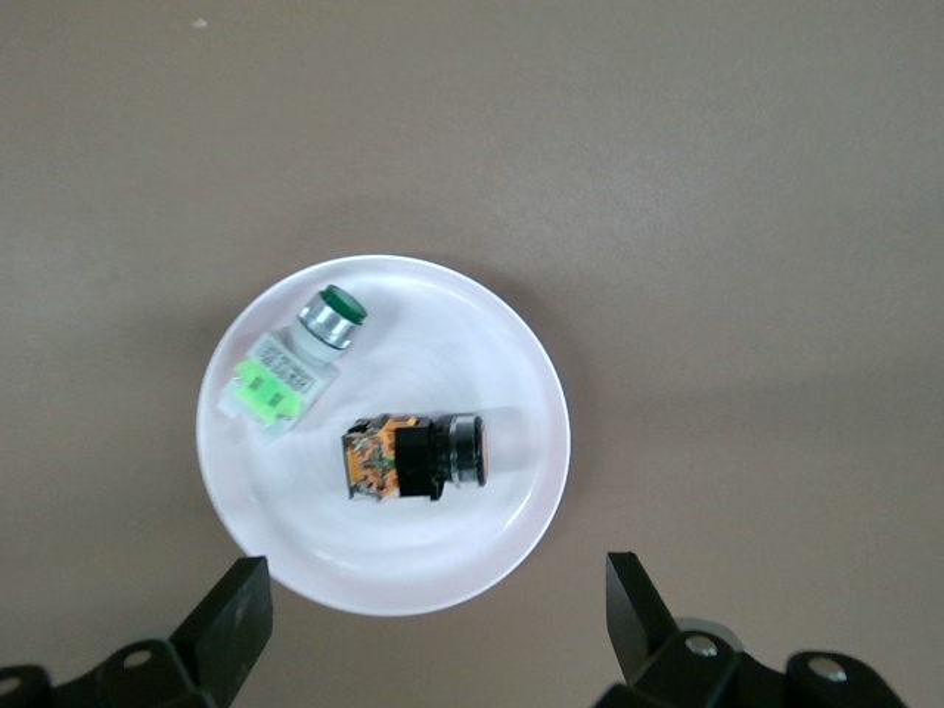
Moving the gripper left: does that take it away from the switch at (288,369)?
nope
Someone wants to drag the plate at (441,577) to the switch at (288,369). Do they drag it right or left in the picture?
left
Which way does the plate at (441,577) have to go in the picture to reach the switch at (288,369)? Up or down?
up
